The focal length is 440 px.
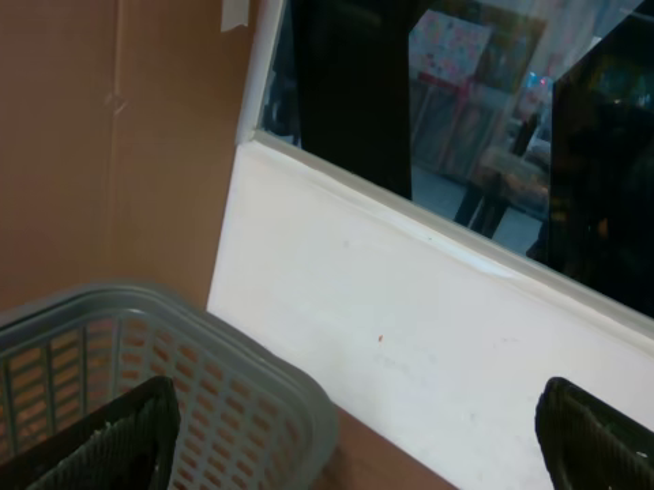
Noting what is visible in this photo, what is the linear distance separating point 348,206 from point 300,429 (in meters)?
0.36

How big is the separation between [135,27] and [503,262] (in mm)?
531

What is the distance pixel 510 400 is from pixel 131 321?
1.655 feet

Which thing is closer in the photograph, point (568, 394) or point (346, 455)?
point (568, 394)

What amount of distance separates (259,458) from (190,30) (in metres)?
0.52

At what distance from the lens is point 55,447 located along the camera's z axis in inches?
2.61

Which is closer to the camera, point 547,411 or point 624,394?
point 547,411

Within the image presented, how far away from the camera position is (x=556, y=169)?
534mm

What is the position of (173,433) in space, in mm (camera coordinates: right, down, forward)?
(-34, 42, 99)

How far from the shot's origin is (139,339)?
493 mm

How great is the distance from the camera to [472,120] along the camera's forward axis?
1.887ft

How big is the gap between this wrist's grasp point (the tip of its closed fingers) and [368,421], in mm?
721

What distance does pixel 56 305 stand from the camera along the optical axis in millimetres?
424

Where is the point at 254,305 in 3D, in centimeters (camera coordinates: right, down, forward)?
(-13.4, 11.3, 83.5)

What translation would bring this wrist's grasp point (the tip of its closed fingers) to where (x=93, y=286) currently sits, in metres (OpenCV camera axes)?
(-0.239, 0.008, 0.362)

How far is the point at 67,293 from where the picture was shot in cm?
43.9

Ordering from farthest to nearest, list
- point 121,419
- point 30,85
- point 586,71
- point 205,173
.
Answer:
point 205,173, point 586,71, point 30,85, point 121,419

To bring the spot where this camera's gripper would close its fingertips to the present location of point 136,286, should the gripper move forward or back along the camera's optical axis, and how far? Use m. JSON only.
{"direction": "forward", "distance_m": 0.380}

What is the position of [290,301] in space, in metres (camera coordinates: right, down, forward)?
(-0.062, 0.100, 0.785)

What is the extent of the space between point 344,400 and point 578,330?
0.41 meters

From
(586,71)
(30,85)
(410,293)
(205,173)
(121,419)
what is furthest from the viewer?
(205,173)

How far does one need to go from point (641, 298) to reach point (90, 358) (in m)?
0.64

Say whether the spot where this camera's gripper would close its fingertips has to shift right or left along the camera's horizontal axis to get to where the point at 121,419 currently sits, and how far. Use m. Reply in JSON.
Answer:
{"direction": "left", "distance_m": 0.040}

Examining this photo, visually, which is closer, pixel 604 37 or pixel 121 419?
pixel 121 419

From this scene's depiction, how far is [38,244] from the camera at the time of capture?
52.8 cm

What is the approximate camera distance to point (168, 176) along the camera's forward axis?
2.126 feet

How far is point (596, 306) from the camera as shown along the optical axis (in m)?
0.54
